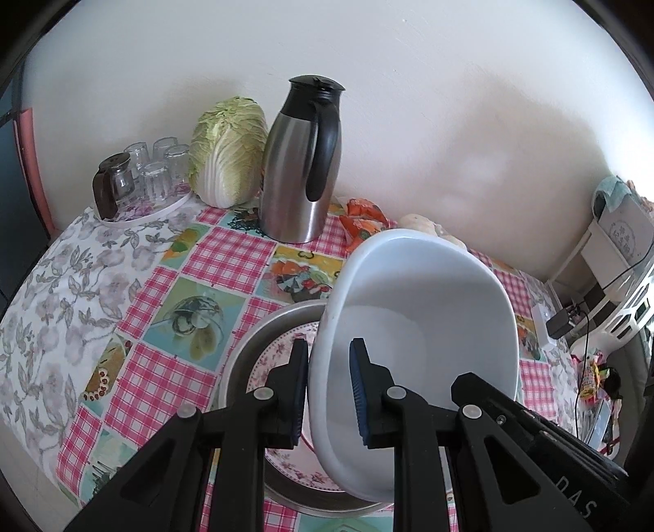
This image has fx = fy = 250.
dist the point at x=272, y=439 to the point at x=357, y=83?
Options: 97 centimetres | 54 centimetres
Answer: 54 centimetres
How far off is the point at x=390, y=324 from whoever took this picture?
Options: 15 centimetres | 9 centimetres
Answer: 15 centimetres
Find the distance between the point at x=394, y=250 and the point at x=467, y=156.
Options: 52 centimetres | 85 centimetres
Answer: 52 centimetres
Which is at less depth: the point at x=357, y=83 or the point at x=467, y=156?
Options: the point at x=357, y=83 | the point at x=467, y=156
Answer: the point at x=357, y=83
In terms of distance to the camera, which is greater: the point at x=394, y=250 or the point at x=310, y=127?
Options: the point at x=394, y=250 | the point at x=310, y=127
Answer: the point at x=310, y=127
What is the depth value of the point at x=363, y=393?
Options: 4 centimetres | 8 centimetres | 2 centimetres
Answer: 8 centimetres
